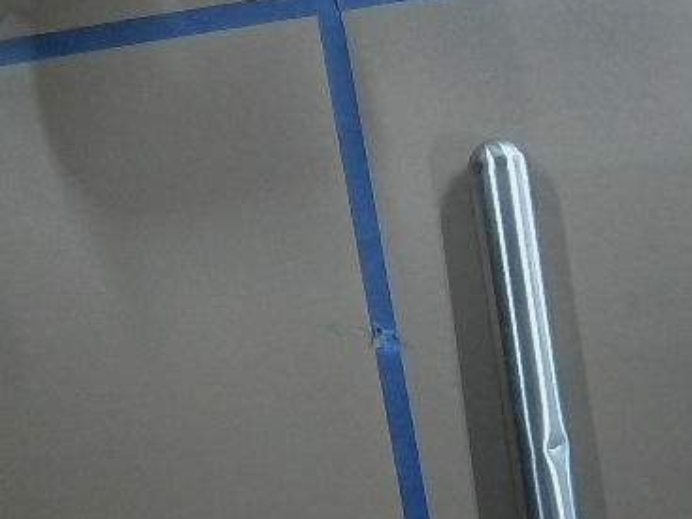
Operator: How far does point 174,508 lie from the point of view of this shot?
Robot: approximately 34.8 centimetres
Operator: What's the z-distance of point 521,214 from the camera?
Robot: approximately 33.6 centimetres
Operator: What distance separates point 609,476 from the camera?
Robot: approximately 34.4 centimetres
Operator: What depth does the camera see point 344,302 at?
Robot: approximately 34.8 centimetres
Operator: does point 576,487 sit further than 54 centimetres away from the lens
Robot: no
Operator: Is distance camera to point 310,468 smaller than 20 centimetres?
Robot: no
